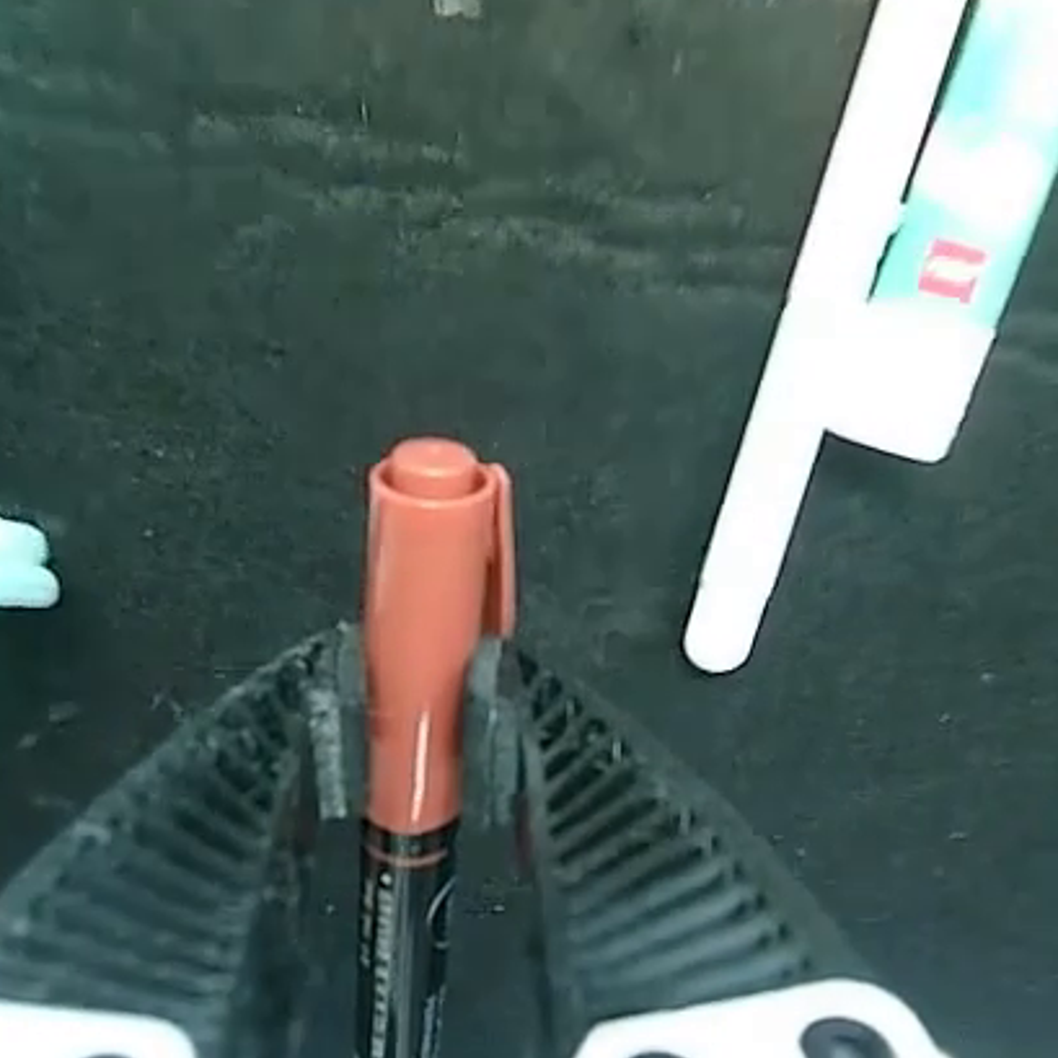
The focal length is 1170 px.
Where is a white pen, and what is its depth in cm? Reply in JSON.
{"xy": [836, 353], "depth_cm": 21.2}
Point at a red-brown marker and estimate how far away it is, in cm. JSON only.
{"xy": [417, 635], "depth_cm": 13.3}
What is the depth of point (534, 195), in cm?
20.7
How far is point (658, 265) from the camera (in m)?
0.209
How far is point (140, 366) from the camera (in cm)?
21.1
